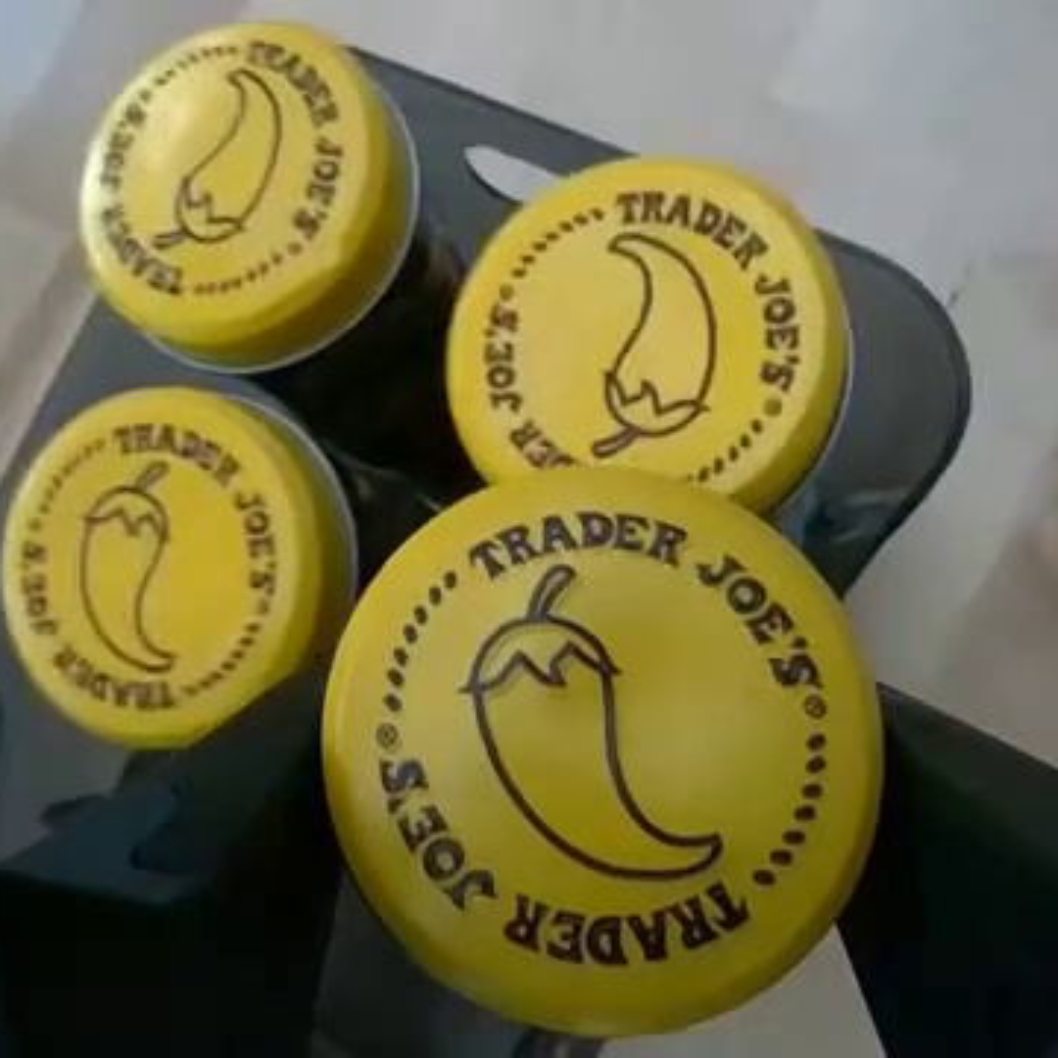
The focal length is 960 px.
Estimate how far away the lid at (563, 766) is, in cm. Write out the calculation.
Actual span ≈ 4.5 cm
Edges: (345, 852), (857, 651)
Span in pixels = √((857 − 345)² + (852 − 651)²) = 550 px
Depth = focal length × actual span ÷ span in pixels = 960 × 4.5 ÷ 550 = 7.9 cm
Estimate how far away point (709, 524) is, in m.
0.081
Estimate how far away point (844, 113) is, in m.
0.226
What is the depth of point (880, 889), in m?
0.083
